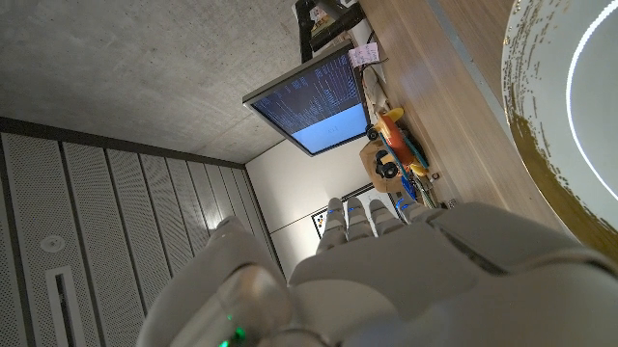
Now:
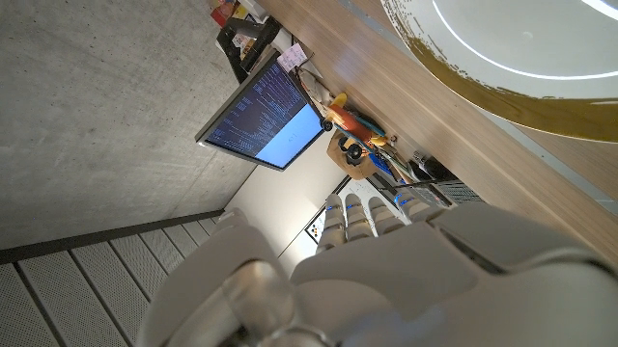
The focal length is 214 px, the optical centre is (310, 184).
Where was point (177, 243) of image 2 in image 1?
[194, 179]
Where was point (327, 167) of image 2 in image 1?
[354, 167]
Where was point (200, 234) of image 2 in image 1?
[216, 179]
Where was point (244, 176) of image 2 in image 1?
[273, 143]
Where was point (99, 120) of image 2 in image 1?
[162, 43]
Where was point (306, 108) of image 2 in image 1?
[357, 107]
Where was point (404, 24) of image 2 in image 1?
[516, 98]
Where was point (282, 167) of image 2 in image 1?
[312, 152]
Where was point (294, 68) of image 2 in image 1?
[362, 65]
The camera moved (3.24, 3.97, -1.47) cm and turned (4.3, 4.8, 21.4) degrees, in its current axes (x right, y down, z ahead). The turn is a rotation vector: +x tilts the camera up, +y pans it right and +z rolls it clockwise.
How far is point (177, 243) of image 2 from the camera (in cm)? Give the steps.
In image 1: (194, 179)
Lens distortion: small
Without the rotation = (194, 179) rotated by (-4.3, -4.8, -21.4) degrees = (179, 244)
Shift in x = 179 − 177 = 2 px, too small to triangulate
Depth by eye ≈ 181.9 cm
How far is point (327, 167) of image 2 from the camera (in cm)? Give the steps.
In image 1: (354, 167)
Lens distortion: small
Without the rotation = (354, 167) rotated by (-4.3, -4.8, -21.4) degrees = (330, 172)
Shift in y = 172 − 167 = 5 px, too small to triangulate
Depth by eye ≈ 227.2 cm
